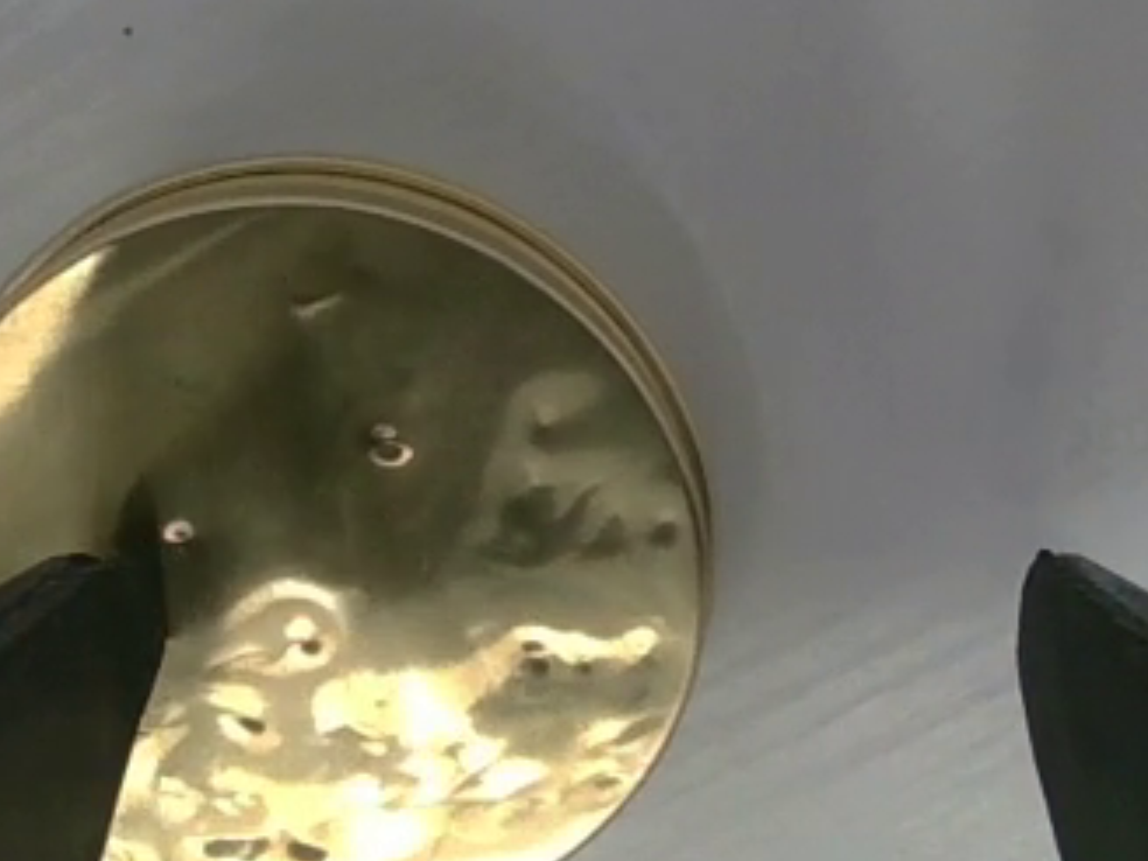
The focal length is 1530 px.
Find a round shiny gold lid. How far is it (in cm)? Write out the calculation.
Pixel: (302, 369)
Opposite edges: (87, 223), (563, 855)
Size in the image = √((563 − 87)² + (855 − 223)²) = 791 px
Real size ≈ 8.3 cm
Distance = focal length × real size ÷ size in the image = 1530 × 8.3 ÷ 791 = 16.1 cm
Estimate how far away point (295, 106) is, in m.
0.15
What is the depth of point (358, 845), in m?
0.17
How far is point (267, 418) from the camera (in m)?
0.15
